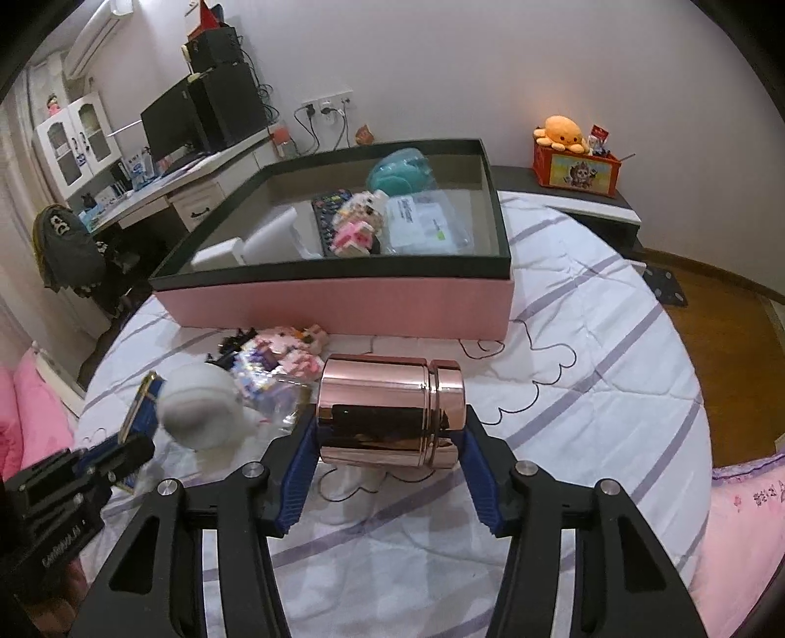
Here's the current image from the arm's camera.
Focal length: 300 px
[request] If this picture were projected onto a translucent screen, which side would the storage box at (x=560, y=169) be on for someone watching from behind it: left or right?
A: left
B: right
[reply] A: left
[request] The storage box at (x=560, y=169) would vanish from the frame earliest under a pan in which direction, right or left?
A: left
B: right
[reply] A: left
